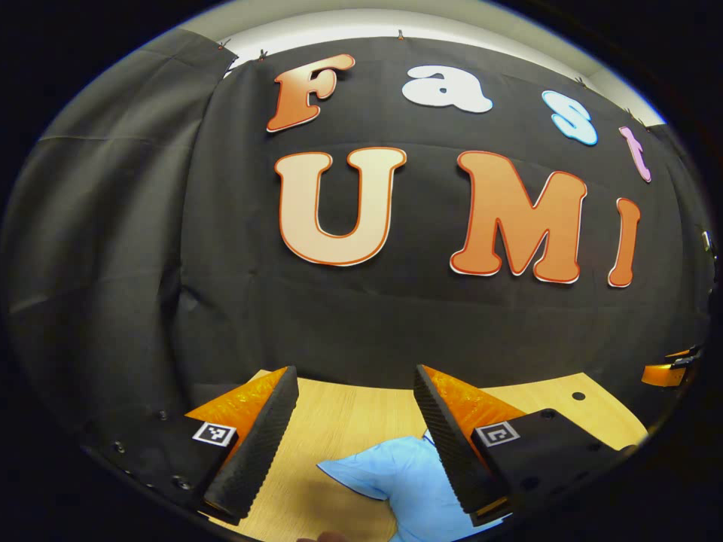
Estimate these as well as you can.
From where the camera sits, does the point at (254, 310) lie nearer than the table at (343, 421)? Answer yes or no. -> No.
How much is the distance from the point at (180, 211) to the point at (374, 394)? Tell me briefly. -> Going straight from the point at (180, 211) to the point at (374, 394) covers 695 millimeters.
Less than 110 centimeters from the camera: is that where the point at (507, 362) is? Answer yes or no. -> Yes.
